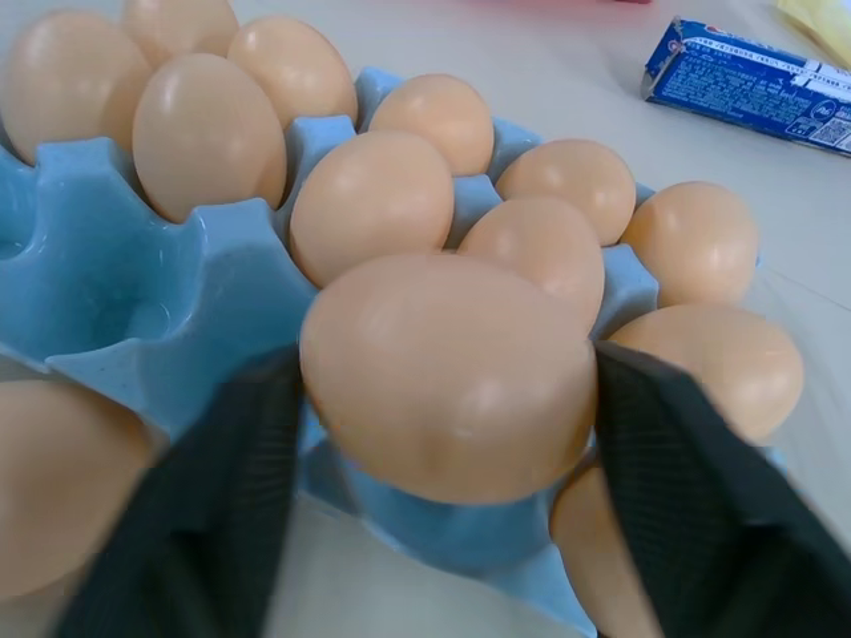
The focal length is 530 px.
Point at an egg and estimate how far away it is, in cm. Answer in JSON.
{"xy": [208, 138], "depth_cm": 13.5}
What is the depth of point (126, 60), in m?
0.15
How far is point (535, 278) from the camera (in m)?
0.13
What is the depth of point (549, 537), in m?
0.10
